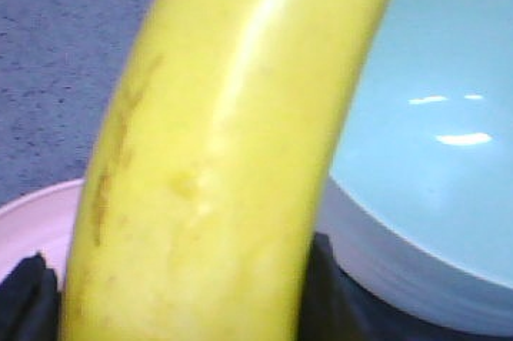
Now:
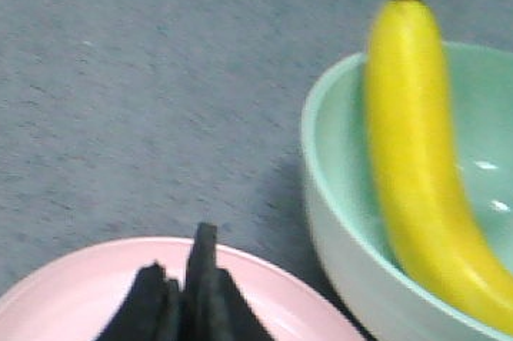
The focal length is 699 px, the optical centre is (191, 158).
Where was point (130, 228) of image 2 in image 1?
hidden
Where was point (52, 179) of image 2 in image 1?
[17, 115]
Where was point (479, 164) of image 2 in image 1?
[469, 101]
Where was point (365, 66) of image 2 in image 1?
out of view
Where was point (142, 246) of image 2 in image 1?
hidden
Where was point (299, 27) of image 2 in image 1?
out of view
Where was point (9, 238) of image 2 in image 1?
out of view
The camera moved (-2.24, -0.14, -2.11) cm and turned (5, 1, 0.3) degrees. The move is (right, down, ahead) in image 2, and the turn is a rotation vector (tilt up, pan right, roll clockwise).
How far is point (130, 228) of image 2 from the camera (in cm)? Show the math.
Same point in image 1: hidden, so can't triangulate
Depth ≈ 39.5 cm
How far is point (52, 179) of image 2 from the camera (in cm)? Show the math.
Same point in image 1: (17, 115)
Lens distortion: small
With the camera's turn undone = (17, 115) rotated by (-5, -1, -0.3) degrees = (4, 177)
Disparity in x = 4 - 52 = -48 px
Pixels from centre = 4 - 191 = -187 px
Depth = (focal length * move right - pixels from centre * move ahead) / disparity = (699 * (-2.24) - (-187) * (-2.11)) / (-48) = (-1565.76 - 394.57) / (-48) = -1960.33 / (-48) = 40.8 cm
